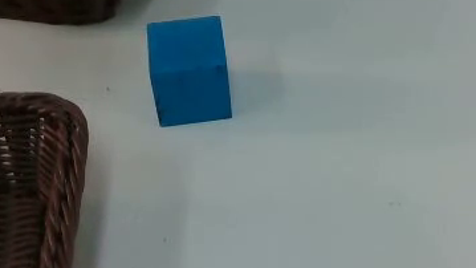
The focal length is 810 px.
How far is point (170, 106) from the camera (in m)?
0.522
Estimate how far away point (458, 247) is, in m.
0.464
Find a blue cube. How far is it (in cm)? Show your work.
Location: (190, 70)
Endpoints: (182, 18), (195, 122)
Size in pixels = √((195 - 182)² + (122 - 18)²) = 105 px
Real size ≈ 6.8 cm
Depth = focal length · real size / size in pixels = 810 · 6.8 / 105 = 52.5 cm
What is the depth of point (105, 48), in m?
0.588
